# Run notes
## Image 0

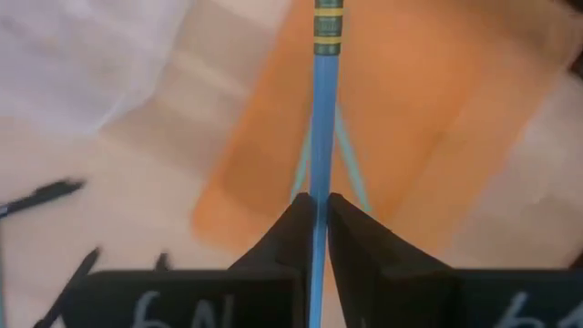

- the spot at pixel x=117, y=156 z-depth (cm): 26.1
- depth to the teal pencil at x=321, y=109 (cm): 8.8
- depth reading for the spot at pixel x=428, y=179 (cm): 28.4
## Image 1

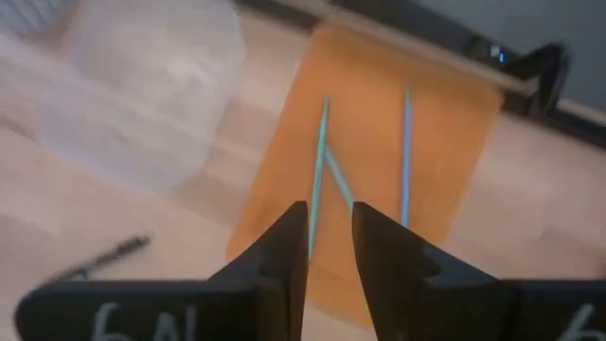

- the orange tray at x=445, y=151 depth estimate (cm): 33.9
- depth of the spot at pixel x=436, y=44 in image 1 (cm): 34.3
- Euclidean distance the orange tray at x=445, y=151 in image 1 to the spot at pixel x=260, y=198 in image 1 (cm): 21.5
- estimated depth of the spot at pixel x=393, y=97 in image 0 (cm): 26.1
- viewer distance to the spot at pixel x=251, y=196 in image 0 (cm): 27.7
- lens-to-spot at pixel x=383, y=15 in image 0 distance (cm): 24.2
